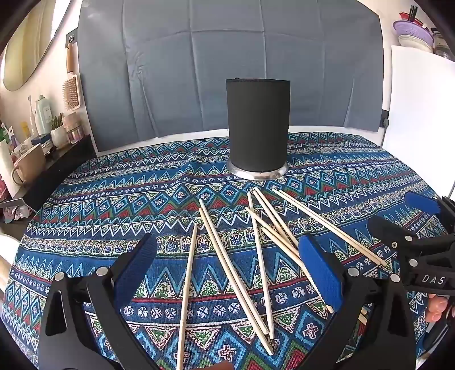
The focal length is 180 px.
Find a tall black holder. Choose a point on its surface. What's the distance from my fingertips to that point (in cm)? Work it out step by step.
Where the fingertips would meet: pixel (226, 231), depth ~ 13.1 cm
Tall black holder: pixel (258, 104), depth ~ 23.3 cm
Forward = object depth - fingertip depth = 23.3 - 13.1 = 10.2 cm
Right of the fingertips ~ 4.6 cm
Down from the fingertips ~ -15.2 cm
Distance = sqrt(forward**2 + right**2 + down**2) = sqrt(10.2**2 + 4.6**2 + (-15.2)**2) = 18.9 cm
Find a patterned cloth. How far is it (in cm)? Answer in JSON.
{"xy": [119, 197], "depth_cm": 27.1}
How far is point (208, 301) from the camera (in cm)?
13.5
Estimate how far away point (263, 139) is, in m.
0.263
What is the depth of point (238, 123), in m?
0.264
